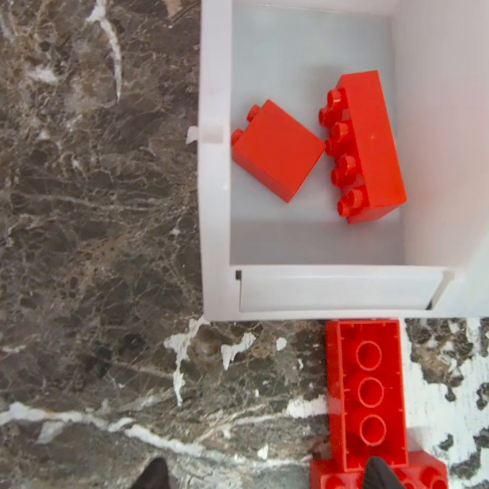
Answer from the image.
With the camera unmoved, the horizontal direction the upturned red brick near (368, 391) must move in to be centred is left.
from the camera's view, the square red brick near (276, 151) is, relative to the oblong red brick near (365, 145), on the left.
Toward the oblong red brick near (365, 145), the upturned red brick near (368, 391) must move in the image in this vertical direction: up.
